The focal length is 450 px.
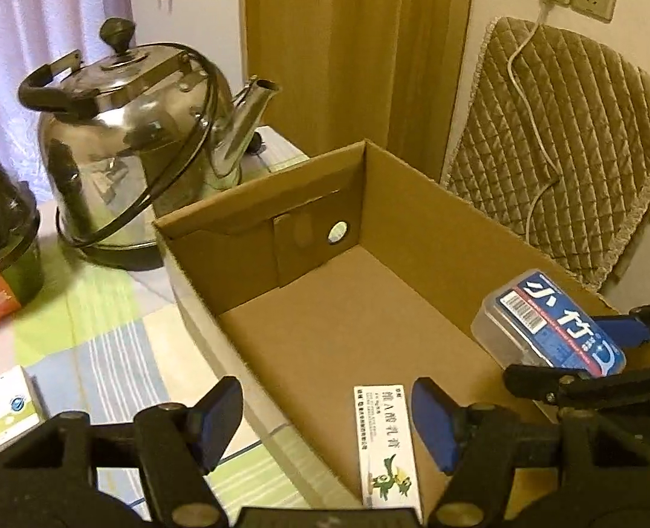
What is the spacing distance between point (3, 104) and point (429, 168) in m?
1.26

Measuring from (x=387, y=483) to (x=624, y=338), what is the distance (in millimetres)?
180

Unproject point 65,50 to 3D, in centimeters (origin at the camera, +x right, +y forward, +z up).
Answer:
(-77.6, 108.1, 64.3)

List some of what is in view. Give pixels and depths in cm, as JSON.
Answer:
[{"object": "steel kettle", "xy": [137, 157], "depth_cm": 40.0}, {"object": "open cardboard box", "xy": [216, 277], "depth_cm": 38.9}, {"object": "blue label", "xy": [555, 326], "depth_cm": 21.9}, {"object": "white ointment carton", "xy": [389, 447], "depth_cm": 30.1}]

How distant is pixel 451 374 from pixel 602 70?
0.57 meters

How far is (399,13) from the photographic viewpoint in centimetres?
71.2

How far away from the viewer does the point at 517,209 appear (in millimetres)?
818

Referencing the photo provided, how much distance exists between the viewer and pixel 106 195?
16.18 inches

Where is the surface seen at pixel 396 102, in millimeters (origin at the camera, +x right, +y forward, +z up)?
(139, 844, 318)

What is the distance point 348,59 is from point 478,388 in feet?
1.92

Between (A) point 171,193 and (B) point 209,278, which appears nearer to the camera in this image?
(B) point 209,278

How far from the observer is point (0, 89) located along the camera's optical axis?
1036mm

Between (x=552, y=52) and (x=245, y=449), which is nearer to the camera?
(x=245, y=449)

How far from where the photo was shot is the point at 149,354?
38.8 cm

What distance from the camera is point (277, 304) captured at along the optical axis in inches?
17.05

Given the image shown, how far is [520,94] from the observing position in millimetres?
724

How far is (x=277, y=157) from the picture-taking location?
2.072 ft

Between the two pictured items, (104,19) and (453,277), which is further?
(104,19)
